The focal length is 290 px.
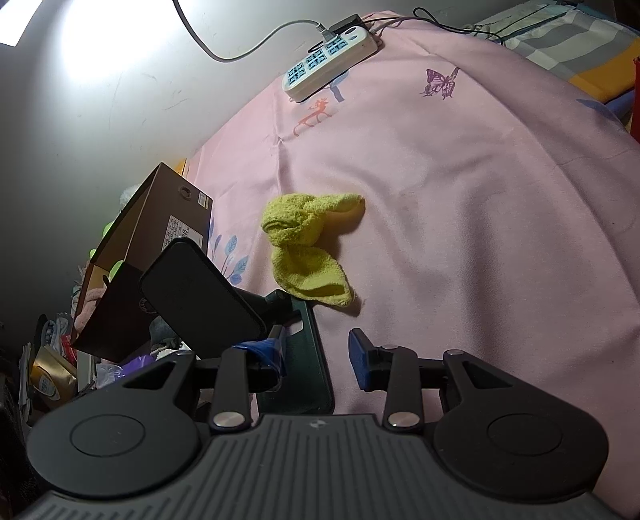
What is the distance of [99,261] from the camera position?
1.712ft

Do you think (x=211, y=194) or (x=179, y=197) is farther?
(x=211, y=194)

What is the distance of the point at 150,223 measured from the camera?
334 mm

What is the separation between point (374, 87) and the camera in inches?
13.11

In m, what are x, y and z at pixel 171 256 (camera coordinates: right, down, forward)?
(-0.094, -0.002, 0.174)

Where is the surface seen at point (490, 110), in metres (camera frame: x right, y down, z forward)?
(0.148, -0.128, 0.201)

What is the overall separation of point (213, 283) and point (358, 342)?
10.2 cm

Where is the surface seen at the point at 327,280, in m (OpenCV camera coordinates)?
(0.007, 0.016, 0.233)

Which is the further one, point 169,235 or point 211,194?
point 211,194

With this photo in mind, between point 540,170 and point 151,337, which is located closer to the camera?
point 540,170

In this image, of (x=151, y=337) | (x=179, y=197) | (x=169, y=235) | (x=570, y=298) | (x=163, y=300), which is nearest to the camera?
(x=570, y=298)

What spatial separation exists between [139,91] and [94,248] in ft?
1.884

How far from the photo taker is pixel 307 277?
24.8 centimetres

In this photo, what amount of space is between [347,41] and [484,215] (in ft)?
1.246

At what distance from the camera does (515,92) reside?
0.194 metres

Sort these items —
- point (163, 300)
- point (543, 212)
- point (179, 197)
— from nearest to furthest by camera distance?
point (543, 212) → point (163, 300) → point (179, 197)

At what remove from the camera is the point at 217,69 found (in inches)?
20.64

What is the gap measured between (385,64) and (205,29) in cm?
40.0

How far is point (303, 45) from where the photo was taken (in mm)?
521

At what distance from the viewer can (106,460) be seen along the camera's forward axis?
35 mm

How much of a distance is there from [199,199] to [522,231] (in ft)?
1.447

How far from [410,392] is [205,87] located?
695 mm

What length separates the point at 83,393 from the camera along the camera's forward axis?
629 mm
